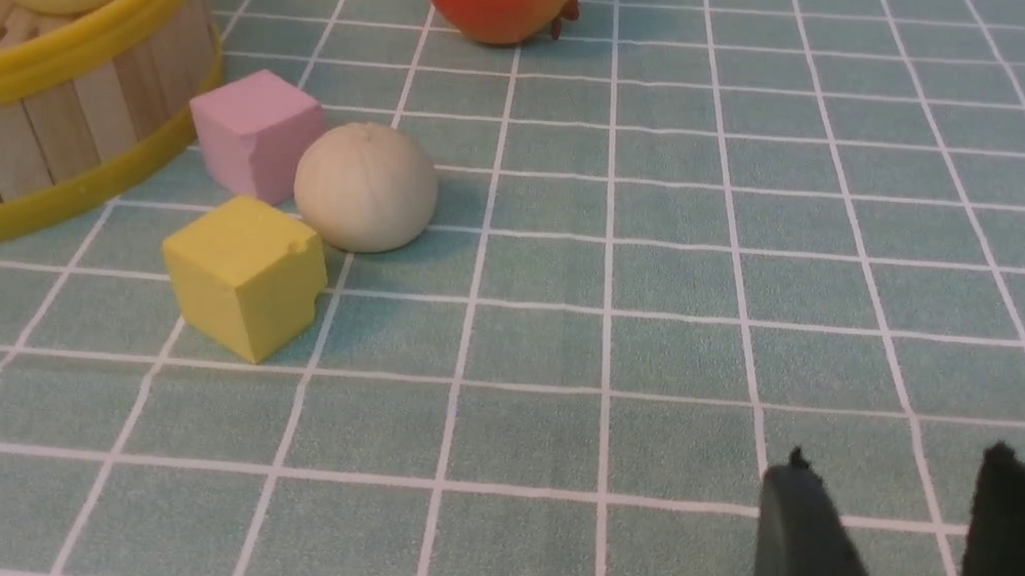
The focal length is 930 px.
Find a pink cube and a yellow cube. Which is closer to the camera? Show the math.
Pink cube: pixel (257, 117), depth ≈ 35.2 cm
Yellow cube: pixel (244, 255), depth ≈ 29.4 cm
Comparison: 29.4 < 35.2
Closer: yellow cube
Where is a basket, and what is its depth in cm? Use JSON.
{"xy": [21, 107], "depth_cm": 32.8}
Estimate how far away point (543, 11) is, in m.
0.44
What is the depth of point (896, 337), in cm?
32.6
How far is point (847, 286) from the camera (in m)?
0.34
